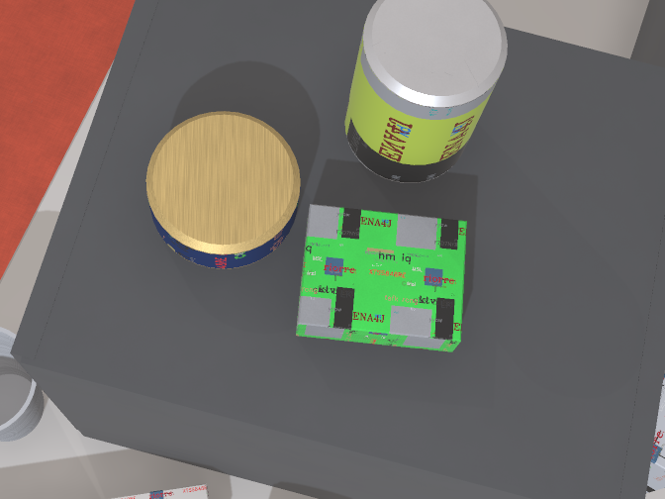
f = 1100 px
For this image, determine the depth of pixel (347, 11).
26.9 inches
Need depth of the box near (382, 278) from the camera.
23.7 inches
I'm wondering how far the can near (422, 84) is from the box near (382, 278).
4.4 inches
